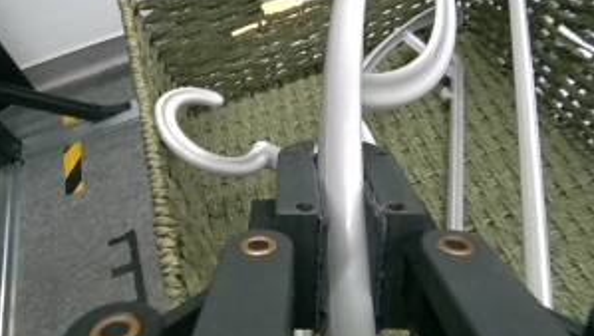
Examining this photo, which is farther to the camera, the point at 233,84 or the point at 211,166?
the point at 233,84

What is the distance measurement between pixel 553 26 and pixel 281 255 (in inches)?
11.00

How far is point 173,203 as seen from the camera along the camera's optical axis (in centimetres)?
17.7

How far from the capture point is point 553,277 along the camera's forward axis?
241 millimetres

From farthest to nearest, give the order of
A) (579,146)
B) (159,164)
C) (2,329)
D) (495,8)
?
(2,329) → (495,8) → (579,146) → (159,164)

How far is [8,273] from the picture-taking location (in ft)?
3.321

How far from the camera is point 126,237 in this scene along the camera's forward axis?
1035 mm

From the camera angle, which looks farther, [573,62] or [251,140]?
[251,140]

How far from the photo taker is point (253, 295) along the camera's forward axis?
0.205 feet

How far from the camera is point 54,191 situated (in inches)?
45.09

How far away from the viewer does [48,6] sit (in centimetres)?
121.1

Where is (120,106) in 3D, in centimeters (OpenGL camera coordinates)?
(-53.1, 18.5, -127.5)

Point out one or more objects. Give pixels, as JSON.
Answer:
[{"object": "held hanger", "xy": [344, 114]}]

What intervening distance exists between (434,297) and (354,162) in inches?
1.40

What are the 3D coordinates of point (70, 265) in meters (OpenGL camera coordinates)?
(-0.535, -0.230, -1.010)

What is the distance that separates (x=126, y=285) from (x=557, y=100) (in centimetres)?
92.5

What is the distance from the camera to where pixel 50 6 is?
1.215 metres

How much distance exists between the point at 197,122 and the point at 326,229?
28.0cm
